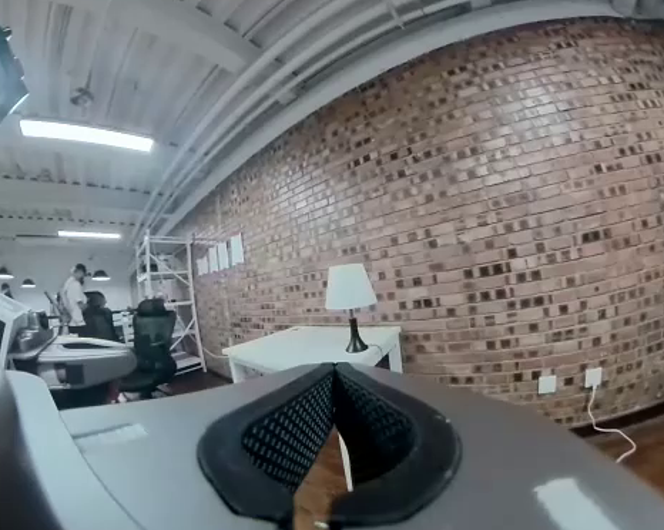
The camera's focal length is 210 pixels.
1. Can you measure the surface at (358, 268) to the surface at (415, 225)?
47.8 cm
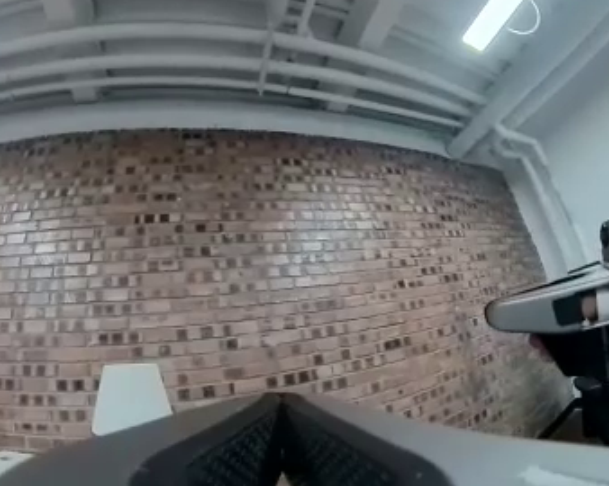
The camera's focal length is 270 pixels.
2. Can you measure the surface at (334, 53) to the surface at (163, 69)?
100.1 cm
